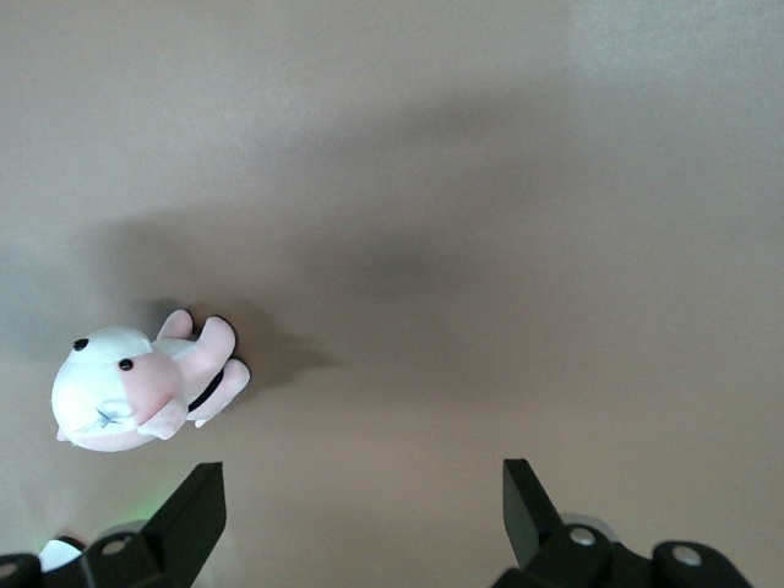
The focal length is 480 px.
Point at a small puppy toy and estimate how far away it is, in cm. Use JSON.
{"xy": [129, 387], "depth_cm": 40.9}
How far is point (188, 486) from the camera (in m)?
0.131
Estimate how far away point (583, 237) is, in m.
0.361
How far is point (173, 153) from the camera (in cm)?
45.6
